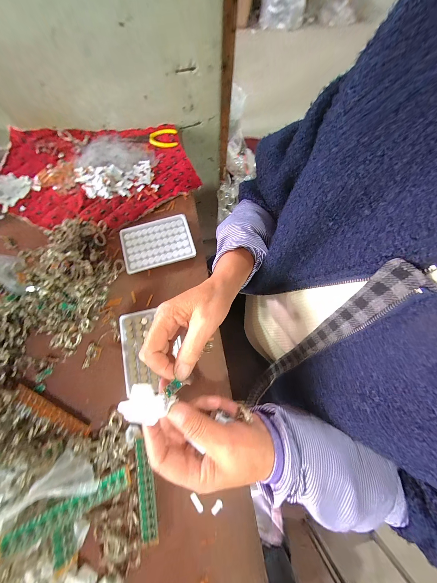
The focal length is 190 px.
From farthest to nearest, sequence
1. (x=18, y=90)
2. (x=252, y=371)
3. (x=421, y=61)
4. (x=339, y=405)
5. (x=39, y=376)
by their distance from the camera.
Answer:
(x=252, y=371), (x=18, y=90), (x=39, y=376), (x=339, y=405), (x=421, y=61)

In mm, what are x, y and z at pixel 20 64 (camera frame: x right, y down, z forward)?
(-349, -400, 341)

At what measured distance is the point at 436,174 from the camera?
5.67 inches

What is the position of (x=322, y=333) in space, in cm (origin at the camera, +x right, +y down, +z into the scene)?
(13.3, 5.4, 24.8)

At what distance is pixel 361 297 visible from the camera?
0.651 feet

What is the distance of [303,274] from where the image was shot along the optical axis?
0.818ft

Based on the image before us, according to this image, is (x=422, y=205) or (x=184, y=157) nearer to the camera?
(x=422, y=205)

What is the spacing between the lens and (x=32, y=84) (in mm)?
374

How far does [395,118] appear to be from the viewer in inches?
5.91

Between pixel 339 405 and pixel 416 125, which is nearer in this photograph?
pixel 416 125

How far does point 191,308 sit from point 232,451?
0.458 feet

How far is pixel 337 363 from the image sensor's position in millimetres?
220

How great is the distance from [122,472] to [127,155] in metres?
0.573

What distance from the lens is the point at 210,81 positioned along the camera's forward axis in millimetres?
426

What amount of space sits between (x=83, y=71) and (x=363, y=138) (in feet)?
1.677

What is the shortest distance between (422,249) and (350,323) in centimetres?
9.2

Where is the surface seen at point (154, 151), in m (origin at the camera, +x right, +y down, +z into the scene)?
(-0.147, -0.322, 0.444)

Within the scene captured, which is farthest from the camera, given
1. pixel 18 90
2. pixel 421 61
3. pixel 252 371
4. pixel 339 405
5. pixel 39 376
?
pixel 252 371

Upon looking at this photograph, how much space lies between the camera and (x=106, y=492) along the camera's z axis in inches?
9.61

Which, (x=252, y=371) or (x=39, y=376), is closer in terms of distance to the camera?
(x=39, y=376)

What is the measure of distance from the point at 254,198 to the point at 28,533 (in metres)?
0.504

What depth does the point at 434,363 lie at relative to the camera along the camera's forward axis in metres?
0.152

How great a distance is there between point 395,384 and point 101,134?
26.93 inches
